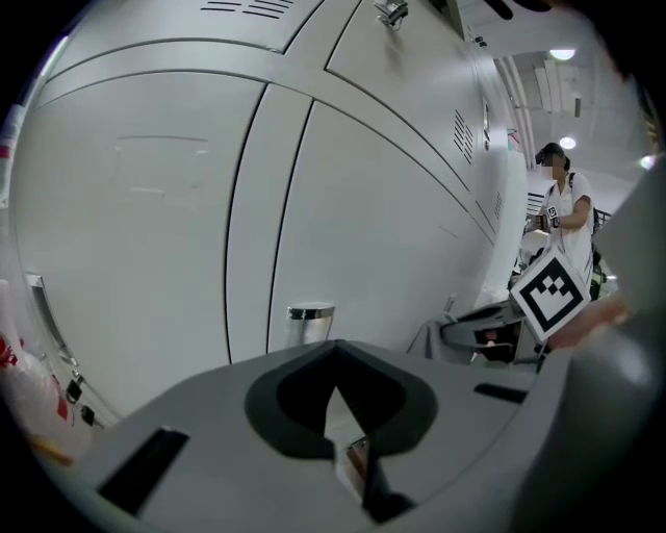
How long would a straight line from the spot at pixel (292, 129) to the spot at pixel (228, 327) be (cm)? Just the number.
13.9
Camera-to-spot at pixel (228, 327) range (cm)? Just the number.
9.6
Guess how far the spot at pixel (439, 350) is from the lens. Answer in cm. Just the number.
19.6
I'm trying to tell which is farther from the camera, the spot at pixel (373, 186) or the spot at pixel (292, 129).
spot at pixel (373, 186)
